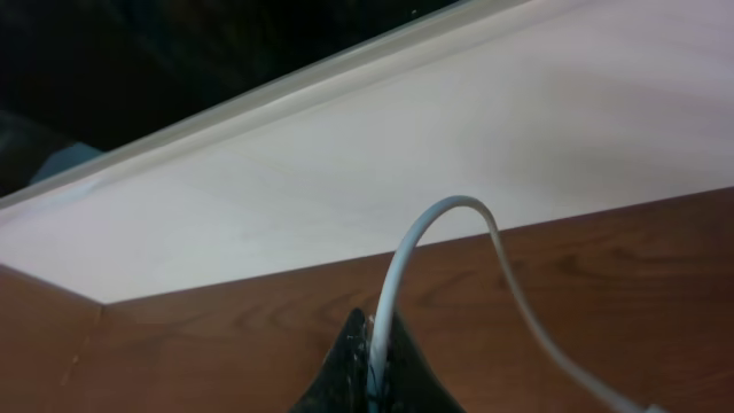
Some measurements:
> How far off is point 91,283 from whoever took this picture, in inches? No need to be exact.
Roughly 36 in from the viewpoint.
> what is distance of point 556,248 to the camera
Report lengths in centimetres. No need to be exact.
Its depth is about 58 cm.
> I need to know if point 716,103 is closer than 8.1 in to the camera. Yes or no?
No.
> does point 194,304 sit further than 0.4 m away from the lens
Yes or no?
Yes.
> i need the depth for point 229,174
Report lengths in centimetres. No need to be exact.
Roughly 56 cm.
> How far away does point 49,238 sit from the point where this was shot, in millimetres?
It's roughly 747 mm from the lens.
